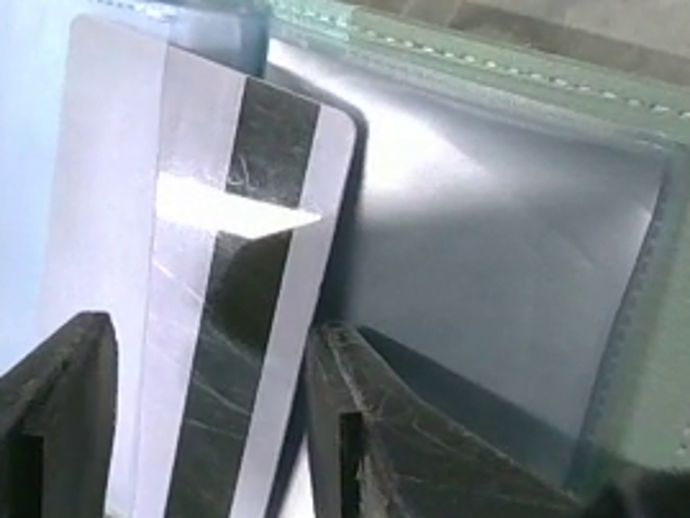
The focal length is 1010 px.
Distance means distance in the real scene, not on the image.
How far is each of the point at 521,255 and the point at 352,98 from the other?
0.031m

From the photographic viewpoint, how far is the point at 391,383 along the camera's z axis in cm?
11.5

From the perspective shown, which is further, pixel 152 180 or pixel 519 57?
pixel 152 180

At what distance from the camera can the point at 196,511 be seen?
16.9 cm

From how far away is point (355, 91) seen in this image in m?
0.137

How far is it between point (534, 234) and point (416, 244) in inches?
0.67

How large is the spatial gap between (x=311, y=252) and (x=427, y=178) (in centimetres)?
2.1

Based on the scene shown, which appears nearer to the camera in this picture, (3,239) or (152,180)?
(152,180)

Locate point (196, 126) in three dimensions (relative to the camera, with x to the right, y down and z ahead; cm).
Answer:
(-2.2, -2.0, 14.9)

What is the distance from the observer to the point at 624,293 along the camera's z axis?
121 millimetres

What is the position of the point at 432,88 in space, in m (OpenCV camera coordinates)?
(0.011, -0.022, 0.130)

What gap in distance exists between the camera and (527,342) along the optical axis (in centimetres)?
12.9

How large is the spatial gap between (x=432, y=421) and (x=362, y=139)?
0.048 meters

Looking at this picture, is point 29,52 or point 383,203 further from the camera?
point 29,52

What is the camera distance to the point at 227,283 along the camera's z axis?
0.153 m

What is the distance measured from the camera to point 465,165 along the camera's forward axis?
0.129 m

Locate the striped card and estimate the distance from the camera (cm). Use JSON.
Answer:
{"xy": [206, 196], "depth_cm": 15.1}

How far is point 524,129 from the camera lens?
0.407 feet
